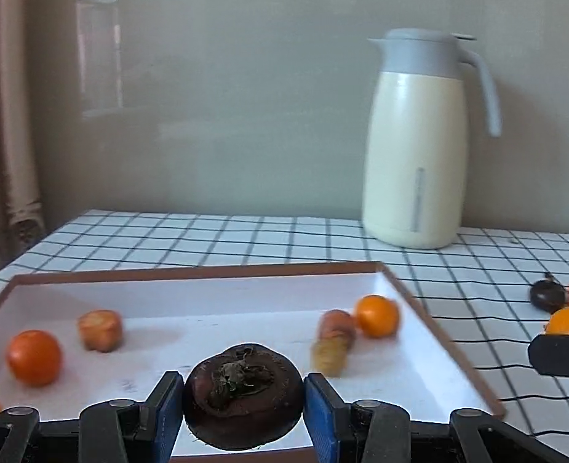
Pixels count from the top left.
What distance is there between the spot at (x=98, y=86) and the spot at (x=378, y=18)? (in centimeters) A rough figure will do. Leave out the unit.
45
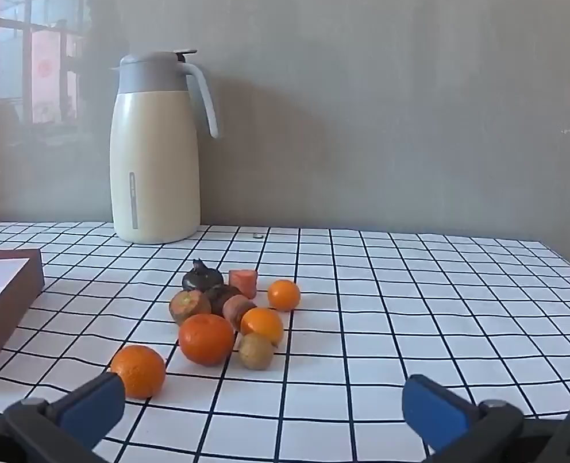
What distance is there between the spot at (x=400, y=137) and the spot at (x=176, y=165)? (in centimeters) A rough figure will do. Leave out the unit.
35
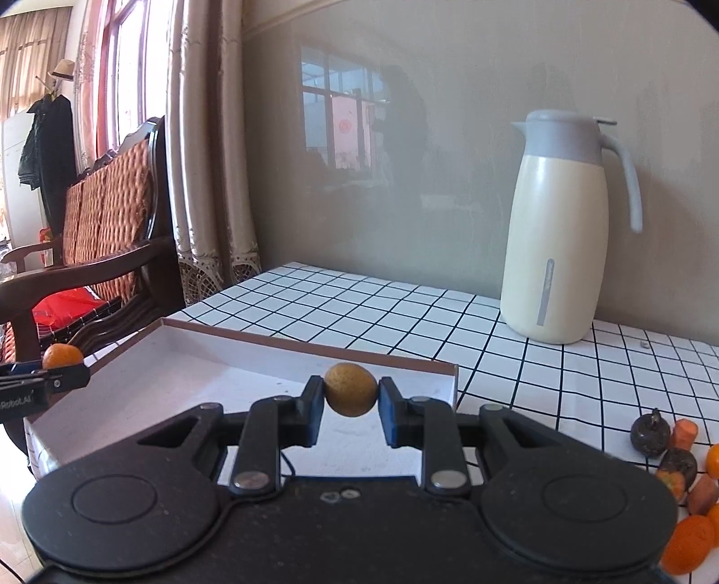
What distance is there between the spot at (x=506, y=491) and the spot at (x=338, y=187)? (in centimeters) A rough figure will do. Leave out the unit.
61
